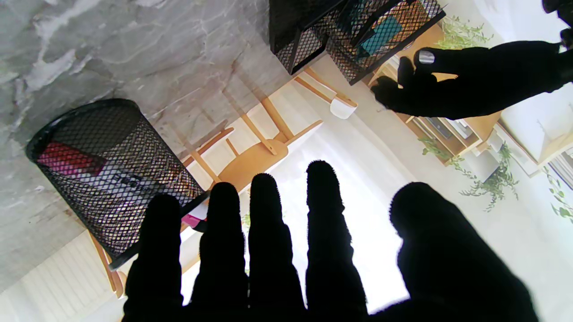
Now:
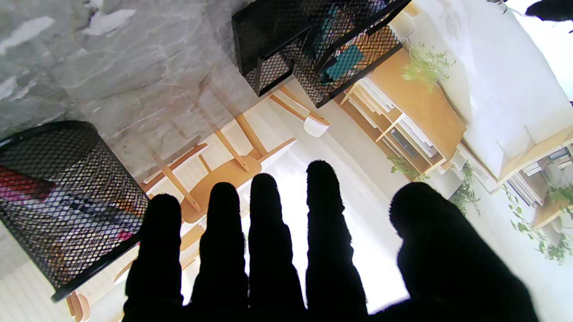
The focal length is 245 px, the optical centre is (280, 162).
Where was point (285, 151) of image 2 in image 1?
[312, 134]
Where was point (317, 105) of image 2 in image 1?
[350, 82]
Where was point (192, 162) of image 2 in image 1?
[220, 146]
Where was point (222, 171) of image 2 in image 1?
[248, 155]
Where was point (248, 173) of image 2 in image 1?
[275, 156]
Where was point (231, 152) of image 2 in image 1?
[257, 136]
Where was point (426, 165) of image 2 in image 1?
[460, 147]
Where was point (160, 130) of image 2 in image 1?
[194, 112]
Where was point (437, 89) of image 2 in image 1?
hidden
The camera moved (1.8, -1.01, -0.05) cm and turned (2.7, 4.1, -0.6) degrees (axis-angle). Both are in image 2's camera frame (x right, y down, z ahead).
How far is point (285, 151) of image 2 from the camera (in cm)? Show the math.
Match in image 1: (312, 134)
Lens distortion: small
Corrected for the turn = (312, 134) rotated by (-2.7, -4.1, 0.6) degrees = (294, 146)
Shift in x = 294 - 285 = 9 px, too small to triangulate
Estimated depth ≈ 49.4 cm
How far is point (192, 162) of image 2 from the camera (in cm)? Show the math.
Match in image 1: (220, 146)
Lens distortion: small
Corrected for the turn = (220, 146) rotated by (-2.7, -4.1, 0.6) degrees = (201, 157)
Shift in x = 201 - 192 = 9 px, too small to triangulate
Estimated depth ≈ 47.4 cm
